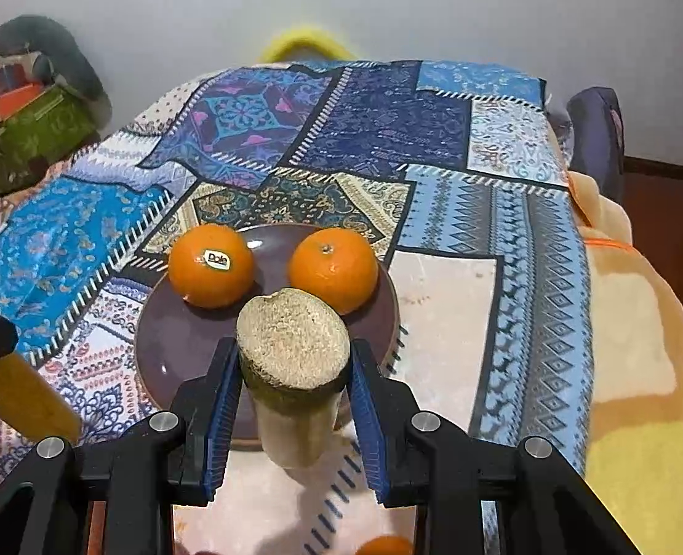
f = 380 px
From where the camera sits, does the spot at pixel column 378, row 282 lie nearer than the spot at pixel column 184, row 123?
1) No
2) Yes
2
Where along the depth axis is the spot at pixel column 512, row 298, counting from the camera?
1) 663 millimeters
2) 272 millimeters
3) 424 millimeters
4) 1036 millimeters
2
distance camera the spot at pixel column 463, row 237
1) 326 millimeters
2) 212 millimeters
1
From the camera, how far is the spot at pixel column 253, row 110?
1) 493 millimeters
2) 227 millimeters
1
Range to the spot at pixel column 197, row 108?
1) 475 millimeters
2) 1802 millimeters
3) 3511 millimeters
4) 925 millimeters
1
For this image, is the spot at pixel column 152, row 136 less than 1000 millimeters away from the camera?
1) Yes
2) No
1
